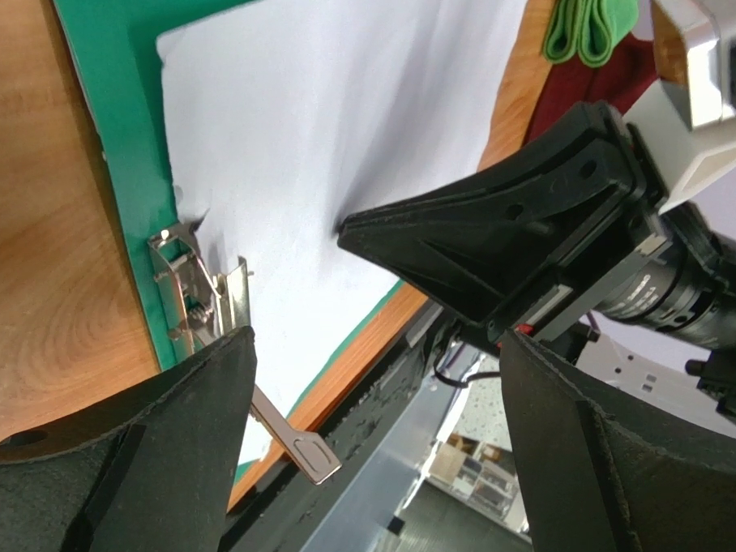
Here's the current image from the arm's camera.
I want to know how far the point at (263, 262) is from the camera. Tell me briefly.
The point at (263, 262) sits 0.207 meters from the camera.
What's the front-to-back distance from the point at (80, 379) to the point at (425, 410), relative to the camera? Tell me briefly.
The range offset of the point at (425, 410) beyond the point at (80, 379) is 0.561 meters.
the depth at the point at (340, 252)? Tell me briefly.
The point at (340, 252) lies at roughly 0.269 meters from the camera.
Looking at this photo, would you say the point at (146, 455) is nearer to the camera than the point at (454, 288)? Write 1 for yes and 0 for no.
1
